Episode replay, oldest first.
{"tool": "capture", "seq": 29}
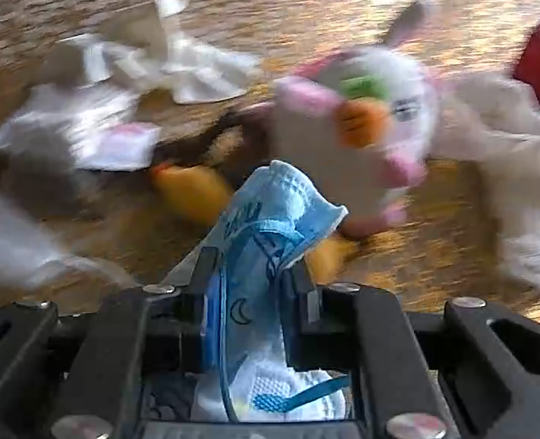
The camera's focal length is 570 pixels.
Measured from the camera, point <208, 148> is 33.3 centimetres away.
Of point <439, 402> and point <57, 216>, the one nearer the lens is point <439, 402>.
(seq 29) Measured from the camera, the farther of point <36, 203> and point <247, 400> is point <36, 203>.
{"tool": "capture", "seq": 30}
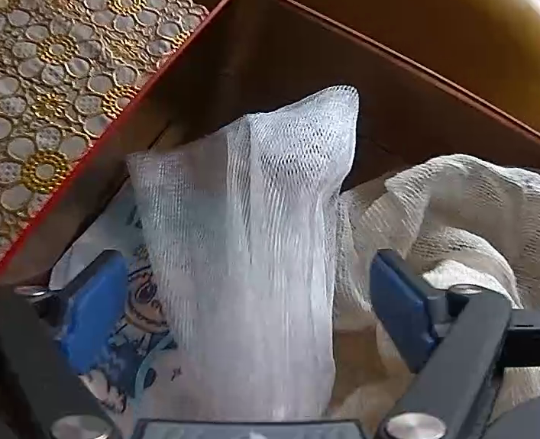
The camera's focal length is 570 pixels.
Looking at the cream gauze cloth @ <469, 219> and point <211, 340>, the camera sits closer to point <211, 340>.
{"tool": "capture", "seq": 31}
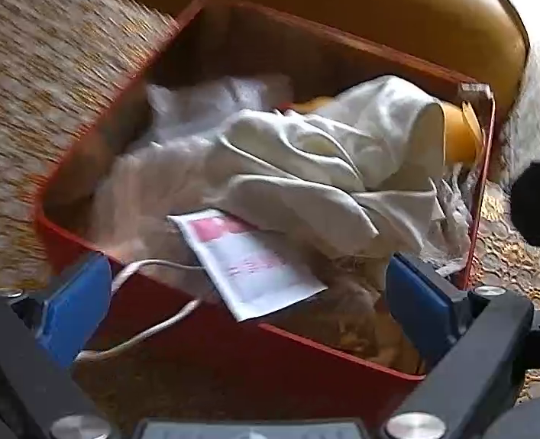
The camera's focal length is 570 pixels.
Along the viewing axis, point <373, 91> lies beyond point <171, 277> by 6.4 centimetres.
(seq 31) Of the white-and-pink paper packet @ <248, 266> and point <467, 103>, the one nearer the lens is the white-and-pink paper packet @ <248, 266>.
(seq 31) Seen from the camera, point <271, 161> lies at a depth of 22.6 centimetres.
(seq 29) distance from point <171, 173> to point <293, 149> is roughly 6.7 centimetres
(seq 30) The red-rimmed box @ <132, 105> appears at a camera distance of 16.4 centimetres.
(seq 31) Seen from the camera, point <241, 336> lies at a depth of 20.5 centimetres.
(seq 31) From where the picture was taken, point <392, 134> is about 23.6 centimetres away.
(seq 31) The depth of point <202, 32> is 30.9 centimetres.
